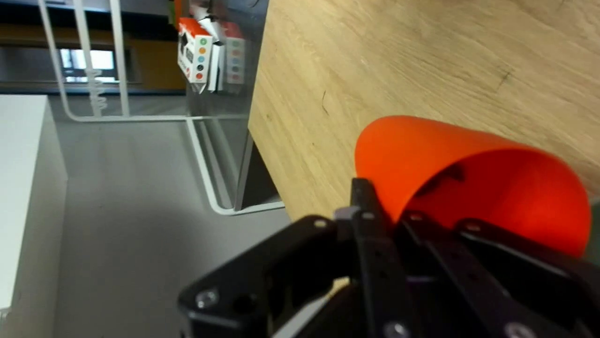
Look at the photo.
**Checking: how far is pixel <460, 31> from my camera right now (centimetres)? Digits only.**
31.4

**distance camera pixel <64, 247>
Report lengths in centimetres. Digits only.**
108.8

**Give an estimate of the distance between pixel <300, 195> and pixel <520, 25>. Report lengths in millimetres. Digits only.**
447

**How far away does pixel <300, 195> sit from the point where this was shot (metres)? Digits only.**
0.647

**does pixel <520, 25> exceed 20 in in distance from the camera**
no

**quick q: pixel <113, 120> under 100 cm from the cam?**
no

